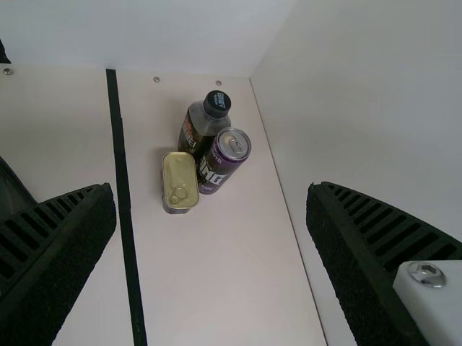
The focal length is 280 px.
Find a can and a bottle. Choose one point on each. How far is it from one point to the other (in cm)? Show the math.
Can: pixel (232, 147), depth ≈ 41.3 cm
Bottle: pixel (206, 119), depth ≈ 43.4 cm
Gap across the image ≈ 6.0 cm
Depth gap = 43.4 - 41.3 = 2.1 cm
Total distance = sqrt(gap across the image^2 + depth gap^2) = sqrt(6.0^2 + 2.1^2) = 6.4 cm
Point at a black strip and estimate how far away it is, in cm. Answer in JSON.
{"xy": [138, 328], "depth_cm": 41.1}
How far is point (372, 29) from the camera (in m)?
0.379
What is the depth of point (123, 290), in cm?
42.3
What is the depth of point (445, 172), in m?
0.316
